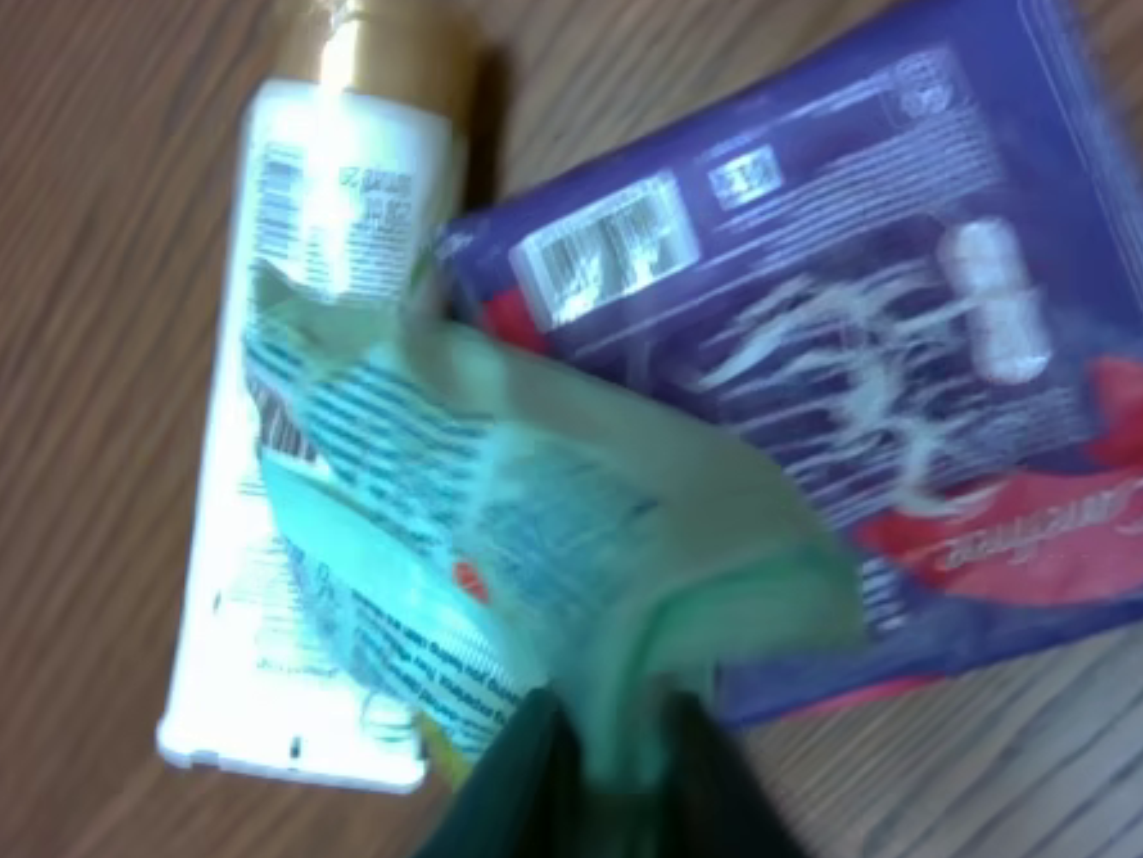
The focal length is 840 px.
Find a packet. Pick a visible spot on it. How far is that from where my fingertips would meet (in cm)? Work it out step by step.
Where the fingertips would meet: pixel (607, 736), depth ≈ 9.5 cm
Packet: pixel (864, 265), depth ≈ 16.8 cm
Forward = object depth − fingertip depth = 16.8 − 9.5 = 7.3 cm
Right of the fingertips ≈ 5.2 cm
Down from the fingertips ≈ -6.8 cm
Straight-line distance = √(forward² + right² + down²) = √(7.3² + 5.2² + (-6.8)²) = 11.3 cm
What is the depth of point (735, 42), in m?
0.20
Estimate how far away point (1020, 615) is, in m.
0.17
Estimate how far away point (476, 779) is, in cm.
7.1
